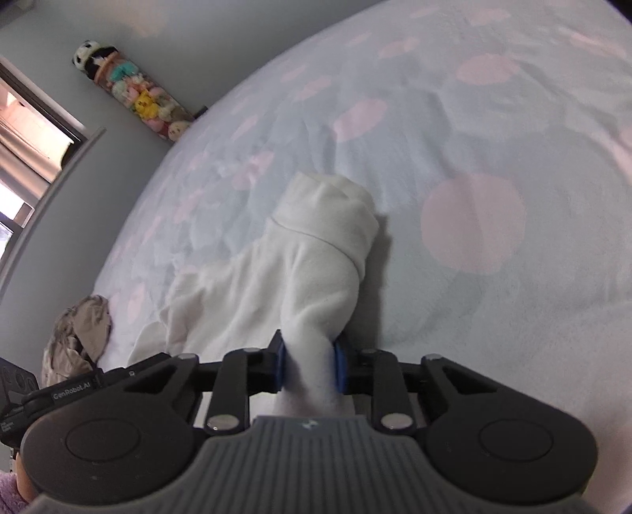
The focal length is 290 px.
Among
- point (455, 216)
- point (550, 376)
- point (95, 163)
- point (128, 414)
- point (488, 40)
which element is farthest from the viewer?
point (95, 163)

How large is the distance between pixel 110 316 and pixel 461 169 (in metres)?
0.60

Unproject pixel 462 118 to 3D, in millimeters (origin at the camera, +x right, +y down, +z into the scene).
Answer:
(116, -112, 184)

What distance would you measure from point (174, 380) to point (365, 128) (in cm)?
25.6

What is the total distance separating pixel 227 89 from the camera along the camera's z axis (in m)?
1.66

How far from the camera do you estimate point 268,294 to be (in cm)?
17.5

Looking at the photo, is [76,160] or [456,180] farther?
[76,160]

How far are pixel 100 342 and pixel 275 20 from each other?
169.2 centimetres

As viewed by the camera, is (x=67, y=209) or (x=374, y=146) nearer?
(x=374, y=146)

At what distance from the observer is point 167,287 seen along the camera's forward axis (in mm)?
341

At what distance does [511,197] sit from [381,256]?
0.09 m

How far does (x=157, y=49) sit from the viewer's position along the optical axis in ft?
4.51

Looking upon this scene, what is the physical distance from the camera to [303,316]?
0.409ft

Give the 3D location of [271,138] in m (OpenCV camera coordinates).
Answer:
(-0.052, -0.172, 0.376)

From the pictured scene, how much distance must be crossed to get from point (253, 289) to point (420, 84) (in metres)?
0.25

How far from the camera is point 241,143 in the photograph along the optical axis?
44.2cm

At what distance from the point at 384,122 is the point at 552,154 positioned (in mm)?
152

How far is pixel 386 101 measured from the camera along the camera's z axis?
0.851 feet

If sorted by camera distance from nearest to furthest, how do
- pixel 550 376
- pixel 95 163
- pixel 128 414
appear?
pixel 128 414, pixel 550 376, pixel 95 163

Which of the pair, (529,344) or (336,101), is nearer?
(529,344)

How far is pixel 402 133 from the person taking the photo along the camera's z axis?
21.4cm

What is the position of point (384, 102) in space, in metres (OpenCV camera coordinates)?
(0.074, -0.163, 0.260)

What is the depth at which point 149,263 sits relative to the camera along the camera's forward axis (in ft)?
1.42
